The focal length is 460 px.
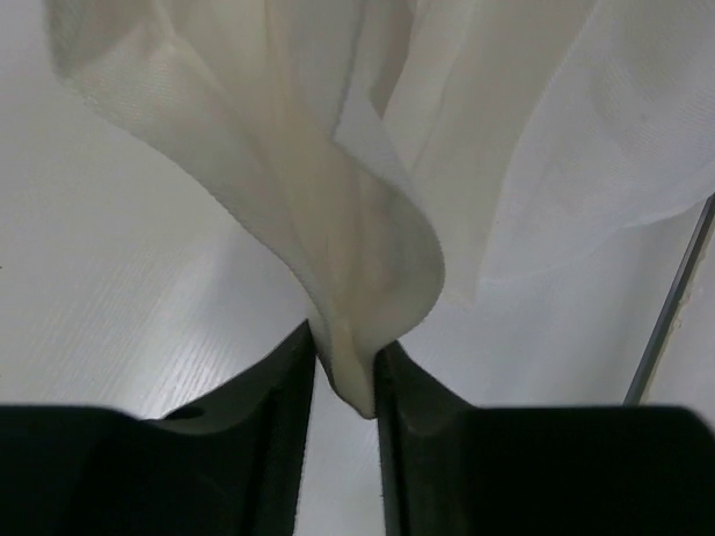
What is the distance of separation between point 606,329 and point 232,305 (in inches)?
11.29

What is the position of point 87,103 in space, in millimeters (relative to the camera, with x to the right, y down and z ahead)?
(-165, -101, 278)

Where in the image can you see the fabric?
[340,202]

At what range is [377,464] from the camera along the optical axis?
1.031ft

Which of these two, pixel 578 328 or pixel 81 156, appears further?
pixel 578 328

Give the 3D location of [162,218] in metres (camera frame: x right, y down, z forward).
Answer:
(-0.123, -0.031, 0.287)

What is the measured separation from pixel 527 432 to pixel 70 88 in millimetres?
330

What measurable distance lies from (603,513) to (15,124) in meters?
0.342

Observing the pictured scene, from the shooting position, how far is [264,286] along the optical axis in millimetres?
300

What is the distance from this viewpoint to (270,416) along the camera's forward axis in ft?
0.252

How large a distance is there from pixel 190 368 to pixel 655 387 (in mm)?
360

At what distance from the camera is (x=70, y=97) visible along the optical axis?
277 mm

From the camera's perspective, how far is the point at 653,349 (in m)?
0.366

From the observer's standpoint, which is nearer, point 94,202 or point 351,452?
point 94,202

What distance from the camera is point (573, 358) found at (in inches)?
13.76

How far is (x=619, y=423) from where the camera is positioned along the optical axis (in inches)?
1.31

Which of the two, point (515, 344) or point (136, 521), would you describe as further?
point (515, 344)

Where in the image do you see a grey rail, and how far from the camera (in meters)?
(675, 307), 0.371 meters

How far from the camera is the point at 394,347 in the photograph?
11.5cm
